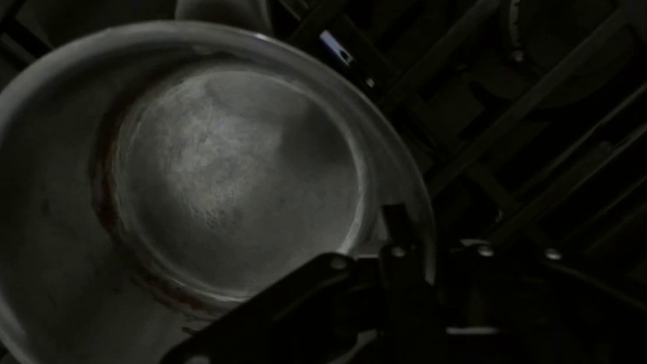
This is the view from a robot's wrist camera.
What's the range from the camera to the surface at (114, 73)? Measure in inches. 6.1 inches
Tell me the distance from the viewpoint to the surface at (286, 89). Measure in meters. 0.189 meters
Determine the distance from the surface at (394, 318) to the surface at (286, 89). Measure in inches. 4.9 inches
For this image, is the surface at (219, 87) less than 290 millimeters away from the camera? Yes
